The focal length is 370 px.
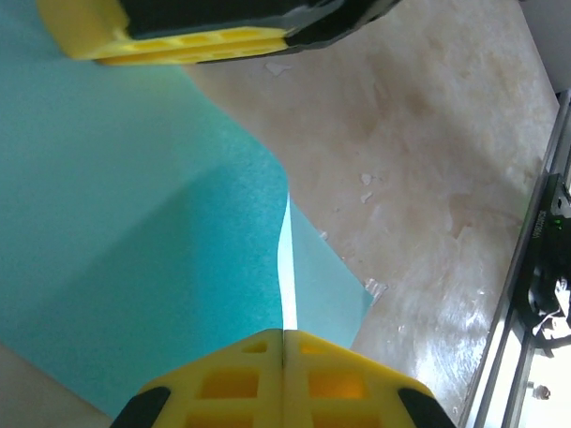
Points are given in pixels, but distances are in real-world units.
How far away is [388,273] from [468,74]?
0.213 metres

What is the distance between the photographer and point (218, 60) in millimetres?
145

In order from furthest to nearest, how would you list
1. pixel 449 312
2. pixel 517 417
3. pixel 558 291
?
pixel 558 291 → pixel 517 417 → pixel 449 312

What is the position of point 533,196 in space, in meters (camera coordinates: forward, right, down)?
(0.357, 0.240, -0.017)

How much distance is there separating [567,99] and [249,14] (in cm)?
60.2

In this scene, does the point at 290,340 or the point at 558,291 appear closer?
the point at 290,340

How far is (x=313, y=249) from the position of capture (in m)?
0.163

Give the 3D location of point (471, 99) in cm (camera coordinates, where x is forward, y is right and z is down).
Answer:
(30.3, 15.3, -9.4)

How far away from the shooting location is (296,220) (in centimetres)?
15.9

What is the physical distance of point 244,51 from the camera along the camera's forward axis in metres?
0.125

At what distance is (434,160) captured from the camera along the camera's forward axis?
0.246m

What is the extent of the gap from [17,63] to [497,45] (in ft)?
1.365

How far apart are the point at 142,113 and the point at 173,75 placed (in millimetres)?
21

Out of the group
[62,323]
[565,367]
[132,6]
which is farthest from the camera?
[565,367]

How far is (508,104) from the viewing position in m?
0.361

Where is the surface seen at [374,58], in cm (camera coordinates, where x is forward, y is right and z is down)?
(22.2, 5.4, -9.4)

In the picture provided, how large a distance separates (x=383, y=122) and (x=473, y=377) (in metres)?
0.166

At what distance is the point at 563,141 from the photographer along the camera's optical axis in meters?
0.464

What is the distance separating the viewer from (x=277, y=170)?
6.21 inches

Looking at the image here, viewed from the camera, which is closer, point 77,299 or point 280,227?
point 77,299

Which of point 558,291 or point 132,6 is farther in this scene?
point 558,291

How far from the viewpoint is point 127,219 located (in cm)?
11.5

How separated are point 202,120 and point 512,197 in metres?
0.294
